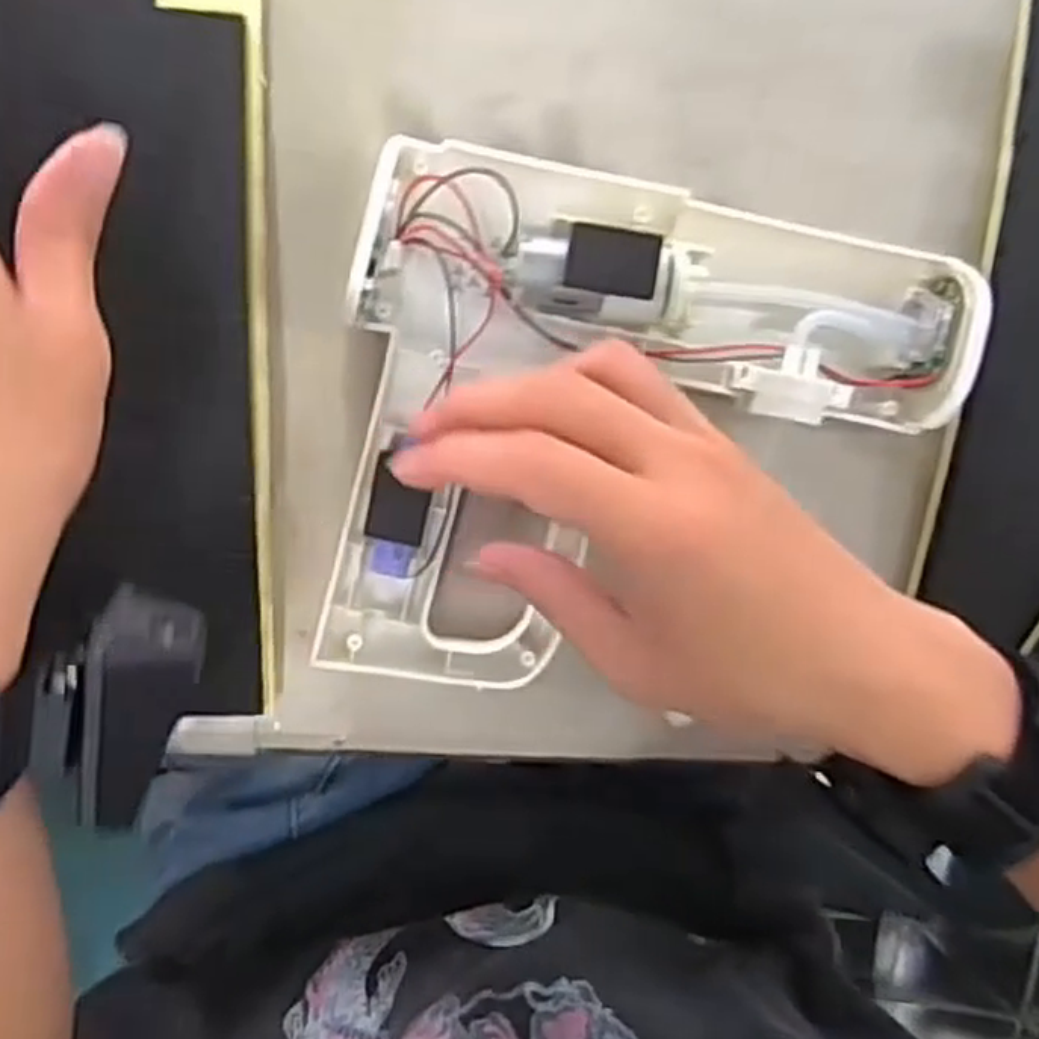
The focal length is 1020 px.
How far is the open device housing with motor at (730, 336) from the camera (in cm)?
36.6
